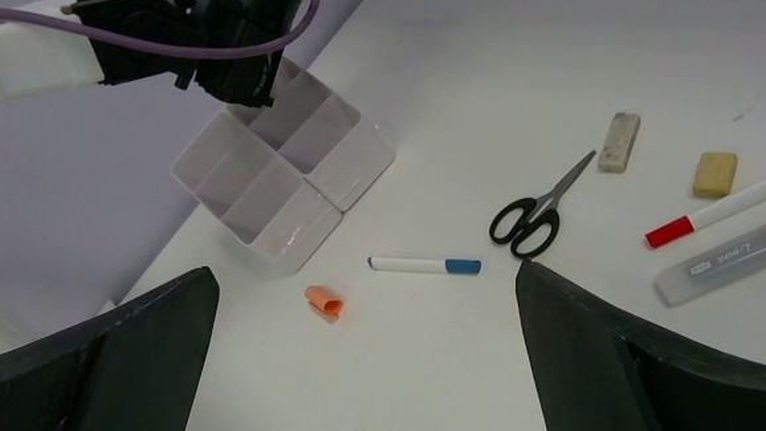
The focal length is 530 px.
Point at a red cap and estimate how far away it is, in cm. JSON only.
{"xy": [680, 227], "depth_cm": 36.1}
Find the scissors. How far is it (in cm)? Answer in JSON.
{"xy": [538, 211], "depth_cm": 44.4}
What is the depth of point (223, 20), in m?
0.383
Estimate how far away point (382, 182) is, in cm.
58.6
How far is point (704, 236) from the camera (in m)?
0.355
